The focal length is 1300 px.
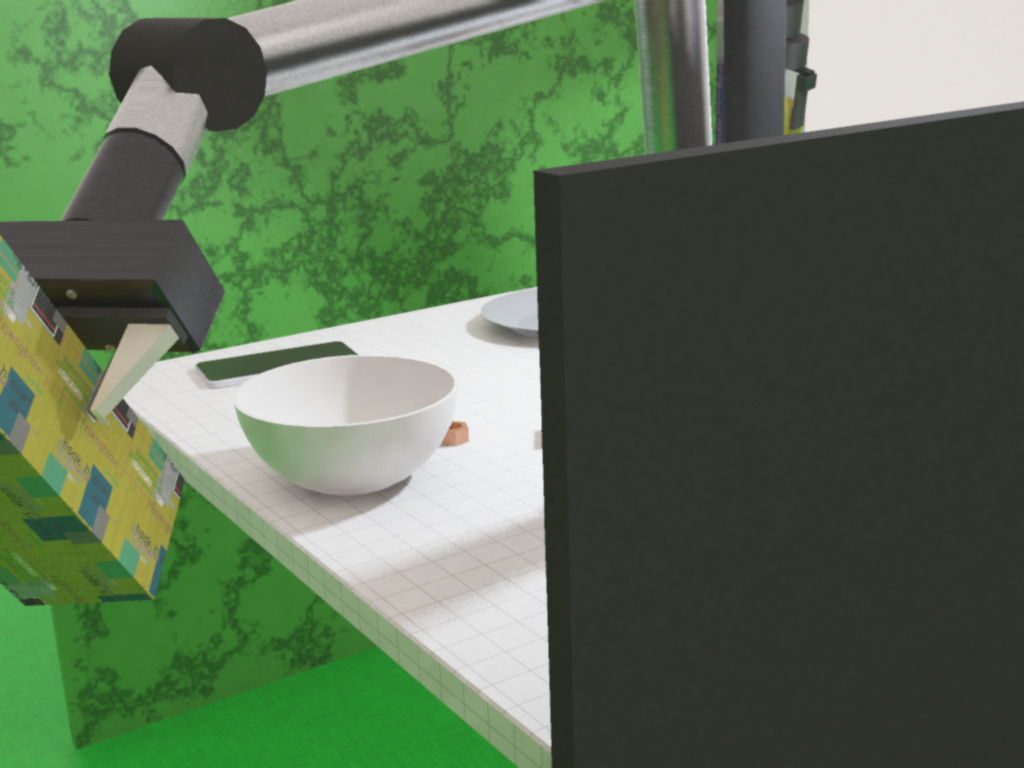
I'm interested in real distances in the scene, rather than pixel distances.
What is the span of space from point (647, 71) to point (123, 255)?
419mm

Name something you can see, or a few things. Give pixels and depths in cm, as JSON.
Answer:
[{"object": "nut", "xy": [456, 434], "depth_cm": 110.1}]

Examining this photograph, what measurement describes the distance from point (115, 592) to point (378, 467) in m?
0.343

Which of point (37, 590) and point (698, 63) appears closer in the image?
point (37, 590)

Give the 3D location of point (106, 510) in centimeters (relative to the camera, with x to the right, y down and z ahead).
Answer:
(-19.0, 5.9, 61.0)

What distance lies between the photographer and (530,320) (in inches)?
57.52

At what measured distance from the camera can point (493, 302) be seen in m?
1.477

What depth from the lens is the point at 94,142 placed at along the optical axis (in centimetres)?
159.0

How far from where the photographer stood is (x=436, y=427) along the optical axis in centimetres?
98.8

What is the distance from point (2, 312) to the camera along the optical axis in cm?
54.2

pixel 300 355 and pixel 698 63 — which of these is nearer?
pixel 698 63

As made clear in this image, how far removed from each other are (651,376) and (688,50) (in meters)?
0.353

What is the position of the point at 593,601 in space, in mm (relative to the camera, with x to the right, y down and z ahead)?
(39, 104, 621)

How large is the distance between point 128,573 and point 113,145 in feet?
0.725

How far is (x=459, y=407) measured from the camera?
120.0cm

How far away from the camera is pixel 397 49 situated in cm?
77.8

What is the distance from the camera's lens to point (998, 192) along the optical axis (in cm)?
71.5

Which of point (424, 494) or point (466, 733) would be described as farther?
point (466, 733)
